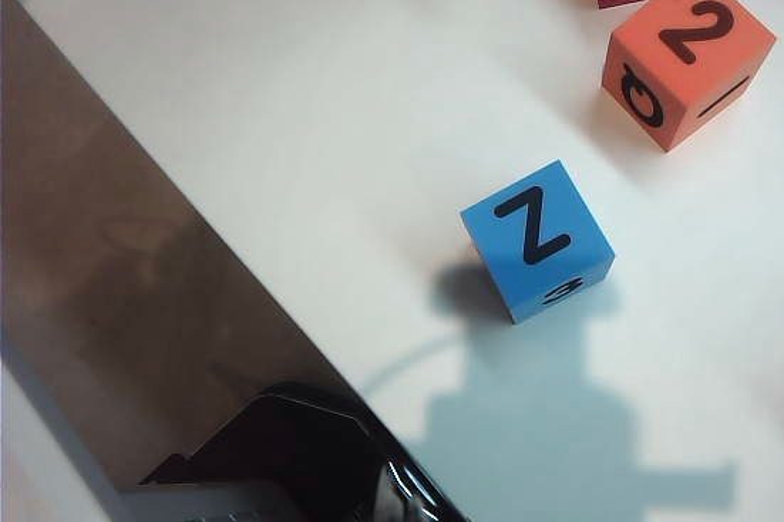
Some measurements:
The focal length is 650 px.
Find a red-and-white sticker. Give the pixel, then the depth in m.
This image doesn't seem to have a red-and-white sticker in it.
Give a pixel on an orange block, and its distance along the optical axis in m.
(687, 57), 0.284 m
